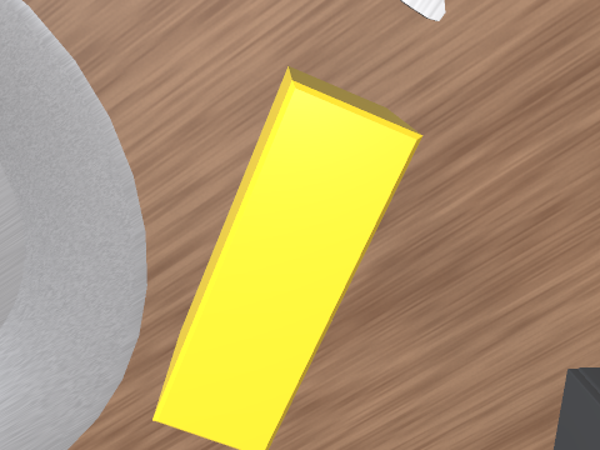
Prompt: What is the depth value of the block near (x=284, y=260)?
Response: approximately 13.7 cm

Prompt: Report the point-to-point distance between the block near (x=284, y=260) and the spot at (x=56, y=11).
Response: approximately 9.5 cm

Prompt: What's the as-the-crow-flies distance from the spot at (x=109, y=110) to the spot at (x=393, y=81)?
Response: approximately 8.2 cm

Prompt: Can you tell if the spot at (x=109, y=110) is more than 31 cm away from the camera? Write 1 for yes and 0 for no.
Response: 0

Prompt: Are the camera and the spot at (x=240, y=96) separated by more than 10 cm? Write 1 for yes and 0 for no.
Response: 1

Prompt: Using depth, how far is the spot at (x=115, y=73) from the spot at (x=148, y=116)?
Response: approximately 1.5 cm

